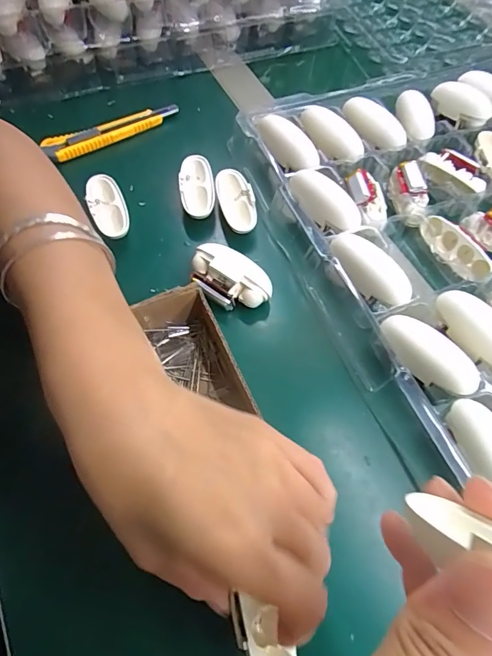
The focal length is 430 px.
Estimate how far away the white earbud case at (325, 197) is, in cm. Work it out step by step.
Edge pixels: (292, 174), (356, 230)
Actual span ≈ 6.6 cm
Apparent span = √((356 − 292)² + (230 − 174)²) = 85 px
Depth = focal length × actual span / apparent span = 430 × 6.6 / 85 = 33.4 cm
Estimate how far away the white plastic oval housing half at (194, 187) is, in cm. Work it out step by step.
Edge pixels: (192, 154), (201, 219)
Actual span ≈ 5.5 cm
Apparent span = √((201 − 192)² + (219 − 154)²) = 66 px
Depth = focal length × actual span / apparent span = 430 × 5.5 / 66 = 35.8 cm
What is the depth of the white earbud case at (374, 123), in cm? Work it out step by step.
Edge pixels: (349, 99), (400, 149)
Actual span ≈ 6.5 cm
Apparent span = √((400 − 349)² + (149 − 99)²) = 71 px
Depth = focal length × actual span / apparent span = 430 × 6.5 / 71 = 39.4 cm
